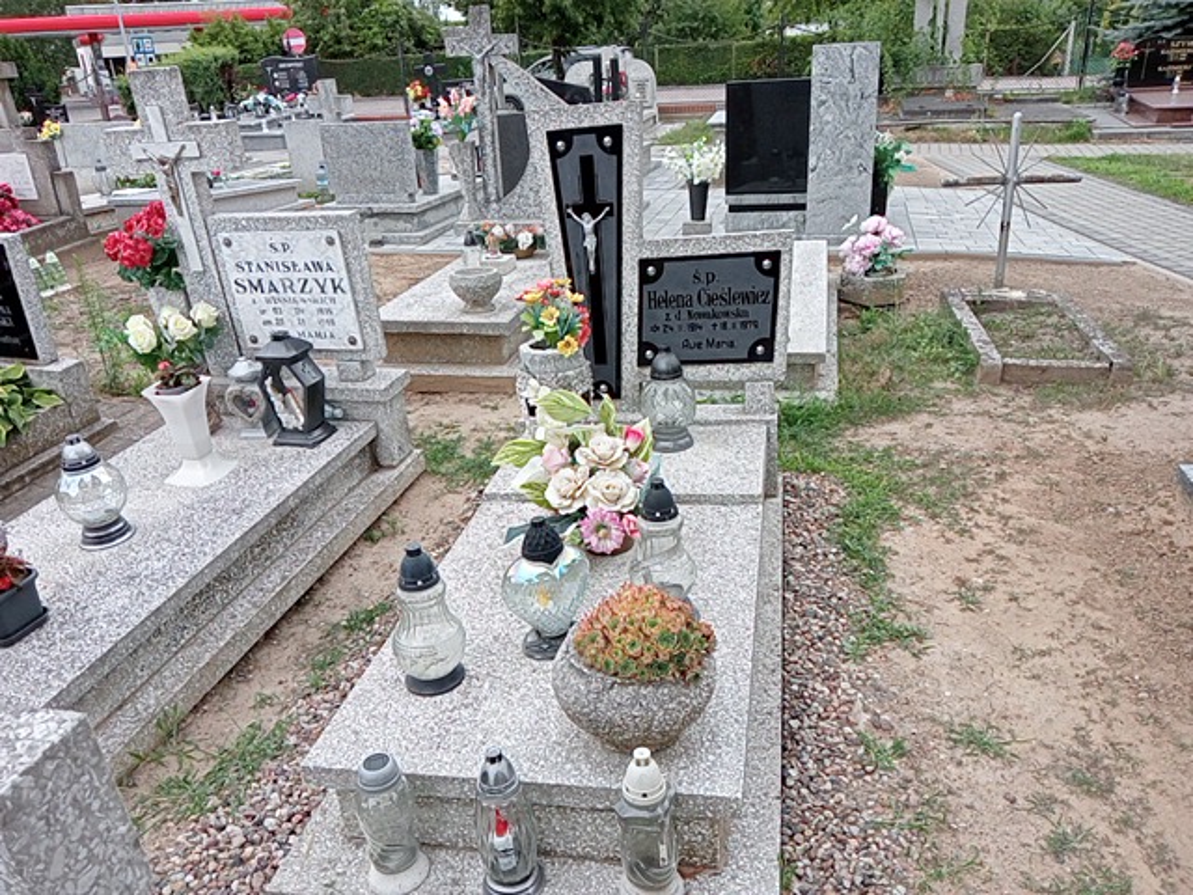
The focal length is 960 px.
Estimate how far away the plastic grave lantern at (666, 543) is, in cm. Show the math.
Edges: (661, 476), (643, 584)
Real span ≈ 23.1 cm
Span in pixels = √((661 − 643)² + (584 − 476)²) = 109 px
Depth = focal length × real span ÷ span in pixels = 960 × 23.1 ÷ 109 = 203.4 cm
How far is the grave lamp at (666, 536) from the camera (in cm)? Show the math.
Edges: (661, 476), (642, 584)
Real span ≈ 23.2 cm
Span in pixels = √((661 − 642)² + (584 − 476)²) = 110 px
Depth = focal length × real span ÷ span in pixels = 960 × 23.2 ÷ 110 = 202.5 cm
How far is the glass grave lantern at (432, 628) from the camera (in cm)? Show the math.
Edges: (421, 545), (420, 696)
Real span ≈ 29.2 cm
Span in pixels = √((421 − 420)² + (696 − 545)²) = 151 px
Depth = focal length × real span ÷ span in pixels = 960 × 29.2 ÷ 151 = 185.6 cm
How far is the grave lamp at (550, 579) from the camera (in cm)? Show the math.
Edges: (576, 548), (526, 656)
Real span ≈ 24.0 cm
Span in pixels = √((576 − 526)² + (656 − 548)²) = 119 px
Depth = focal length × real span ÷ span in pixels = 960 × 24.0 ÷ 119 = 193.6 cm
